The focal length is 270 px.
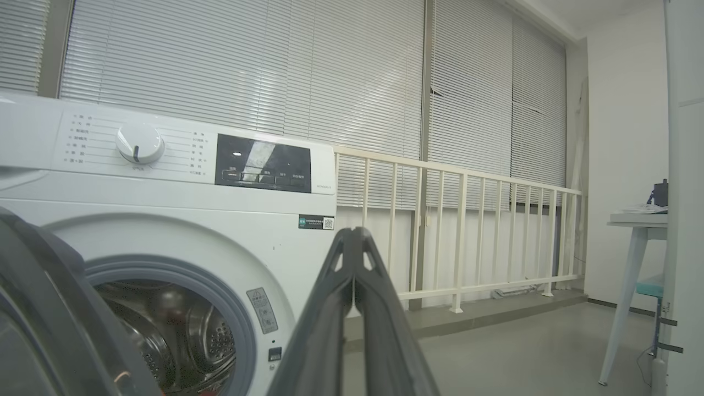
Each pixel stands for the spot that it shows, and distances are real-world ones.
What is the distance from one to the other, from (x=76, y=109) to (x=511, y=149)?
2.649m

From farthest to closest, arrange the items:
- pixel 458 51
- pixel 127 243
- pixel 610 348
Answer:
pixel 458 51, pixel 610 348, pixel 127 243

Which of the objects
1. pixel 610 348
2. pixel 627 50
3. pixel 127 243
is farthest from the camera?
pixel 627 50

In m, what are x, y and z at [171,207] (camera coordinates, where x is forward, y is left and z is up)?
(0.369, 0.256, 0.009)

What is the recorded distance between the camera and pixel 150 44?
3.861 feet

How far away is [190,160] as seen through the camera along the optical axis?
15.12 inches

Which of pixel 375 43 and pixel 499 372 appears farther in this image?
pixel 375 43

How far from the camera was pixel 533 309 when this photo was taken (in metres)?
2.028

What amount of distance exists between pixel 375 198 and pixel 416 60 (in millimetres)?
1030

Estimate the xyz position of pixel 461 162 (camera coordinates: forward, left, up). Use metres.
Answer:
(2.007, -0.813, 0.384)

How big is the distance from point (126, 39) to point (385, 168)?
1406mm

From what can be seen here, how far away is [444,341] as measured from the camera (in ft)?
5.163

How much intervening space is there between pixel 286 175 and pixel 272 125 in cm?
111.2

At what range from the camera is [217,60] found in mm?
1308

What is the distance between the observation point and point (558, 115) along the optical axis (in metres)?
2.655

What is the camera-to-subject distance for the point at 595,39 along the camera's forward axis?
2574 millimetres

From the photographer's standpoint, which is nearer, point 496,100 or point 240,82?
point 240,82

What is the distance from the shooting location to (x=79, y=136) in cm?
32.5

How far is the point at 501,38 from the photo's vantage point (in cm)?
222.8

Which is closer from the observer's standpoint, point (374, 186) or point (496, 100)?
point (374, 186)

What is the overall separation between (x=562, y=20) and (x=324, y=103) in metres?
2.767

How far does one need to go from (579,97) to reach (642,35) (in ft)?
2.186

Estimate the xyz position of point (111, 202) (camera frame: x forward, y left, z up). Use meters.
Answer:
(0.339, 0.318, 0.015)
